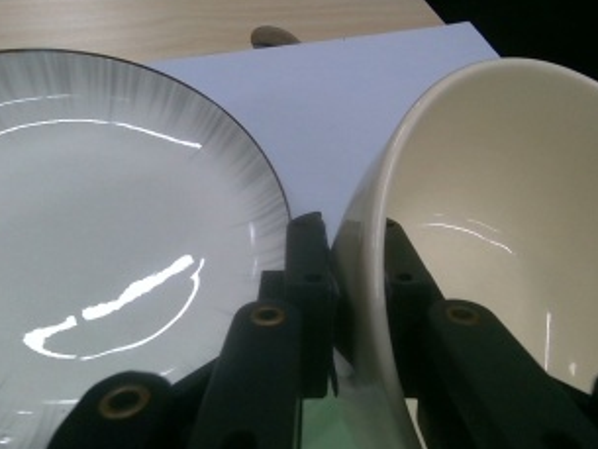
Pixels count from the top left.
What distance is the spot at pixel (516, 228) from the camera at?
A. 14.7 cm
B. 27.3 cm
A.
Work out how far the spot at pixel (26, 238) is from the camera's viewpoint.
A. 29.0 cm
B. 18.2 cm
B.
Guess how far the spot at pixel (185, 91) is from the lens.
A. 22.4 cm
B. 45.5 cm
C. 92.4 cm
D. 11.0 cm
A.
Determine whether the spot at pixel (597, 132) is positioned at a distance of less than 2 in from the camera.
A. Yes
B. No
B.
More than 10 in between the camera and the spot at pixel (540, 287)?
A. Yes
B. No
B.
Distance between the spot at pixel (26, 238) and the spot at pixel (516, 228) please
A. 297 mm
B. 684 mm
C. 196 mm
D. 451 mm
C.
